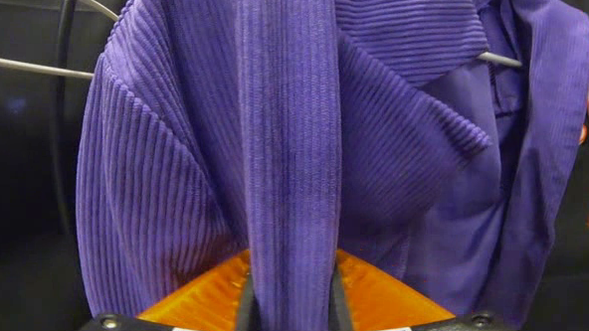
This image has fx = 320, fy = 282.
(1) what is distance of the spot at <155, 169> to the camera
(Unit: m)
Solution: 0.110 m
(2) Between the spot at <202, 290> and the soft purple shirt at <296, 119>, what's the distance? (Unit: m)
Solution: 0.078 m
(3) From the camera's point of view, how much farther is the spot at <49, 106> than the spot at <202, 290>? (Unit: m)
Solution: 0.236 m
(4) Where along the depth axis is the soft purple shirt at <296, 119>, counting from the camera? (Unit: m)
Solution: 0.107 m
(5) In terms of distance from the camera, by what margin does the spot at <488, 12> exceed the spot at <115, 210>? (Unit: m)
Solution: 0.098 m
